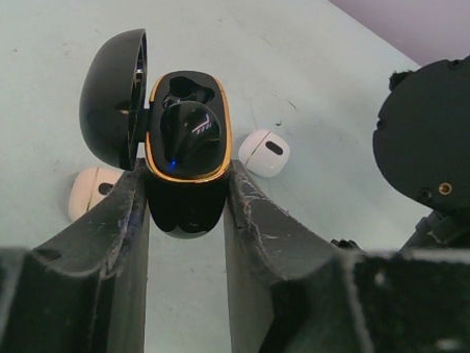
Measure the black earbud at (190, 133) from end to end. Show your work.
True size ≈ 2.0 cm
Edge pixels: (186, 101), (197, 174)
Size in the image = √((197 - 186)² + (174 - 101)²) = 74 px
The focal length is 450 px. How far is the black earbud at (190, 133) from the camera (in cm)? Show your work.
Depth = focal length × true size / size in the image = 450 × 2.0 / 74 = 12.2 cm
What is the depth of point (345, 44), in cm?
70.6
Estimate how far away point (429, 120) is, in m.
0.168
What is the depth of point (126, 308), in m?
0.077
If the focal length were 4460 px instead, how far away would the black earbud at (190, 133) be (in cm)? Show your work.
Depth = focal length × true size / size in the image = 4460 × 2.0 / 74 = 120.5 cm
